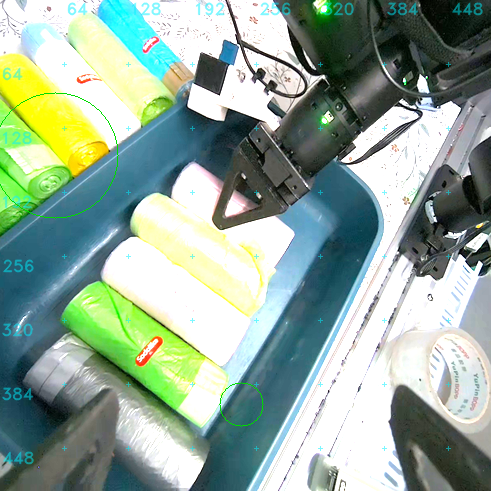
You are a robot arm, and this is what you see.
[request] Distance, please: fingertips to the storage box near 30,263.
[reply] 0.228 meters
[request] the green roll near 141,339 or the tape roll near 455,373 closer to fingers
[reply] the green roll
